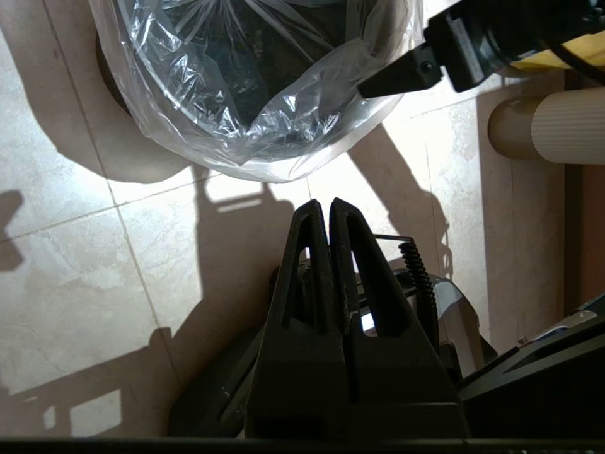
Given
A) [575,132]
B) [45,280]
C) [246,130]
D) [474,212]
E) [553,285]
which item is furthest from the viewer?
[553,285]

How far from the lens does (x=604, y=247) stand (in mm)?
1159

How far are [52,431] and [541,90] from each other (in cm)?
124.2

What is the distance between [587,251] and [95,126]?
129.7 cm

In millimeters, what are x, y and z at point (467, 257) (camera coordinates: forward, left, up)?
(996, -396, -74)

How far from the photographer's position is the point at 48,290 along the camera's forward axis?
51.1 centimetres

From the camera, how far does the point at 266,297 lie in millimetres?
698

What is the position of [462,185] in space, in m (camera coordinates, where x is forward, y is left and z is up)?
(0.942, -0.363, 0.093)

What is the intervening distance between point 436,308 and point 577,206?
0.921 m

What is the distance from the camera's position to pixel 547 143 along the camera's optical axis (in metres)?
0.863

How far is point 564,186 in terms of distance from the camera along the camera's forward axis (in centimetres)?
119.5

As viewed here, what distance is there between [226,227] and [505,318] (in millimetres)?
873

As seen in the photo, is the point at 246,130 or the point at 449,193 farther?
the point at 449,193

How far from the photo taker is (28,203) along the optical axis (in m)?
0.485

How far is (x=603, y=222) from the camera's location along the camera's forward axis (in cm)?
114.5

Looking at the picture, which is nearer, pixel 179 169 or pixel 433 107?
pixel 179 169

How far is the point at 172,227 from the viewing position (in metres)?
0.589

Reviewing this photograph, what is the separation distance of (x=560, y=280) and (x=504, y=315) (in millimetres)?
288

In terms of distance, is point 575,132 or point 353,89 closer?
point 353,89

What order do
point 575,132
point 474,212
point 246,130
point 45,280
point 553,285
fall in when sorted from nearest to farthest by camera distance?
point 246,130 → point 45,280 → point 575,132 → point 474,212 → point 553,285

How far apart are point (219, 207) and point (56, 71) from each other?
0.886 feet

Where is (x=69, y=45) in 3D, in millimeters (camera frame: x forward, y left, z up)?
(485, 280, 218)

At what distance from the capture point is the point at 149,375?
599mm
